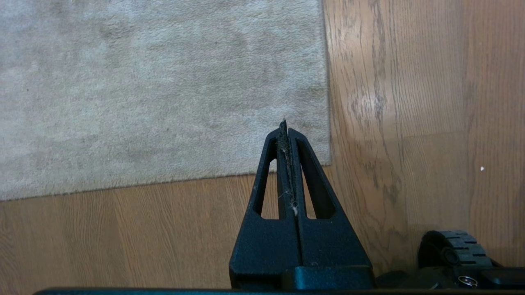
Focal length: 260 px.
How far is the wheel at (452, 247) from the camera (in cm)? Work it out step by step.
Real size ≈ 12.1 cm
Edges: (419, 249), (482, 247)
Size in pixels = √((482 − 419)² + (249 − 247)²) = 63 px
Distance = focal length × real size / size in pixels = 260 × 12.1 / 63 = 49.9 cm
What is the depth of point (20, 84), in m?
0.568
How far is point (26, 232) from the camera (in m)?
0.627
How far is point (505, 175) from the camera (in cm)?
54.7
